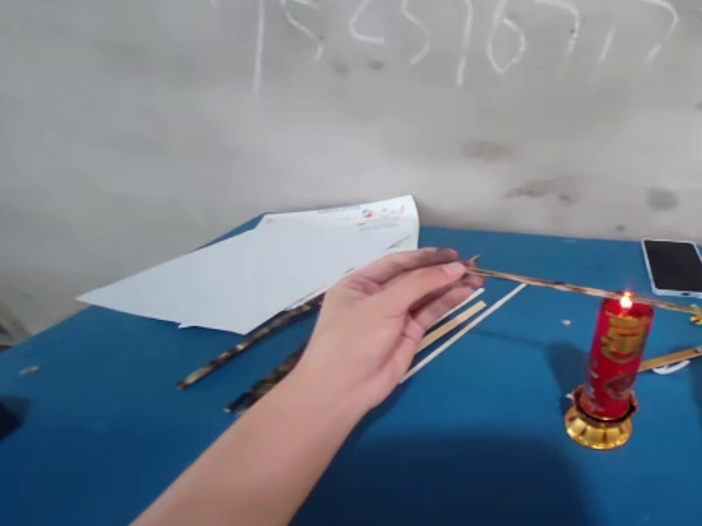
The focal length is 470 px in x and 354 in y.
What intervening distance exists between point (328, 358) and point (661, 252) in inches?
20.42

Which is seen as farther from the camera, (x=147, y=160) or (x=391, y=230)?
(x=147, y=160)

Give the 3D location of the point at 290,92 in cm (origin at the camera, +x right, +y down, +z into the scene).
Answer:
(-7.8, -31.5, 73.3)

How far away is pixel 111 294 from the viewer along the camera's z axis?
66.2 centimetres

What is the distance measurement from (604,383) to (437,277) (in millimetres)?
151

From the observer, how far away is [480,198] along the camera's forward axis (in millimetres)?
725

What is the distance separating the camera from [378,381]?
32.0 cm

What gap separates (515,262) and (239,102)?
497 mm

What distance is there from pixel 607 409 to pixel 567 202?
463 millimetres

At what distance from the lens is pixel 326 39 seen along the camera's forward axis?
25.74 inches

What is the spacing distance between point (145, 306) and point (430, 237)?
362 millimetres

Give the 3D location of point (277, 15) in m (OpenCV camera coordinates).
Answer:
(-0.087, -0.412, 0.659)

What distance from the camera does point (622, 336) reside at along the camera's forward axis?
263mm

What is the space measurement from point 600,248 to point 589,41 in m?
0.369

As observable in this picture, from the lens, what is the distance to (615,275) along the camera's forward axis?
1.790ft

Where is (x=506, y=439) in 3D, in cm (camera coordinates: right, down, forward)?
(11.5, 18.4, 36.5)

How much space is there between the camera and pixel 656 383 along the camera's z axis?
37.5 centimetres

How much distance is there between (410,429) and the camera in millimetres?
397

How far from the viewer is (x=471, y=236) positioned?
0.749 meters
